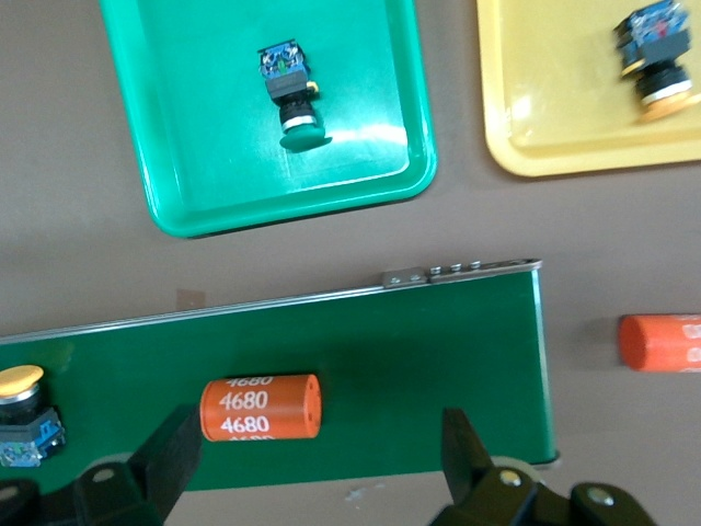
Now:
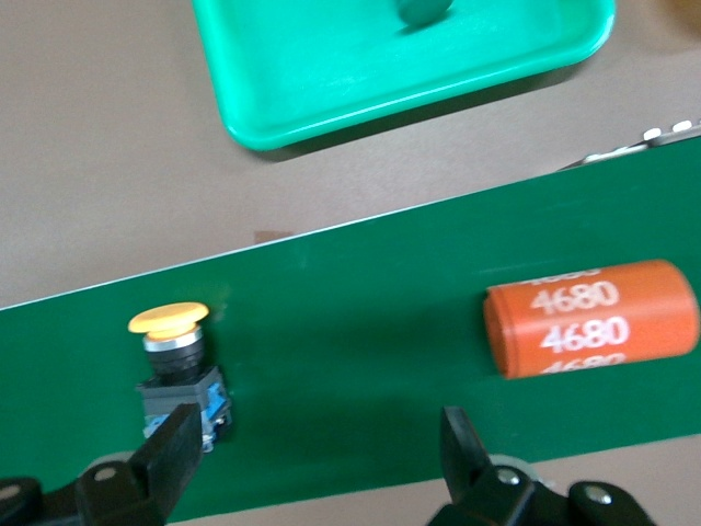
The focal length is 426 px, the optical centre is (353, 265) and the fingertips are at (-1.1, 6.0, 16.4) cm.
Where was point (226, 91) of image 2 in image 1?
[151, 190]
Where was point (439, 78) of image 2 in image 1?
[311, 196]
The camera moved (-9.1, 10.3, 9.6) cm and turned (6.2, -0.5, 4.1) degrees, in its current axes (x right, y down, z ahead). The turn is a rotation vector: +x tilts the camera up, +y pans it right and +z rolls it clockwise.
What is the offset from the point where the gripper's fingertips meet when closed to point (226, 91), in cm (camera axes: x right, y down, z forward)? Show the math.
Same point in image 1: (151, 190)
Lens distortion: small
Corrected for the turn = (151, 190) rotated by (-6.2, 0.5, -4.1) degrees = (155, 251)
Parallax in y = 251 − 91 = 160 px
Pixels from centre = 251 − 265 = -14 px
Depth = (focal length × move down − pixels from centre × move ahead) / parallax = (426 × 10.3 − (-14) × 9.6) / 160 = (4387.8 − (-134.4)) / 160 = 4522.2 / 160 = 28.3 cm
Right of the camera = (x − centre x) × depth / focal length = (226 − 353) × 28.3 / 426 = -8.4 cm
Down from the camera = (y − centre y) × depth / focal length = (91 − 265) × 28.3 / 426 = -11.6 cm
From the fingertips = (right, down, depth) − fingertips = (-8.4, -11.6, 28.3) − (-1.1, 6.0, 16.4) = (-7.3, -17.6, 11.9) cm
Between the fingers? no
